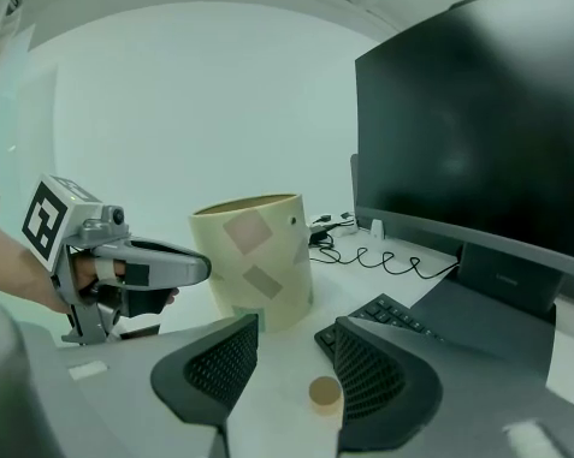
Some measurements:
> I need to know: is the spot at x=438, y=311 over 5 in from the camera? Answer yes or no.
yes
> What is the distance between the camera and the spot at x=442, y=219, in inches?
Somewhere near 7.5 in.
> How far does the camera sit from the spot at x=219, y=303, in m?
Close to 0.251 m.
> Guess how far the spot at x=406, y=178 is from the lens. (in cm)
It's 23.3 cm away.
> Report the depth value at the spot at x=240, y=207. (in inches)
The spot at x=240, y=207 sits about 14.1 in away.
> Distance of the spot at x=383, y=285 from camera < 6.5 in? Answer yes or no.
no
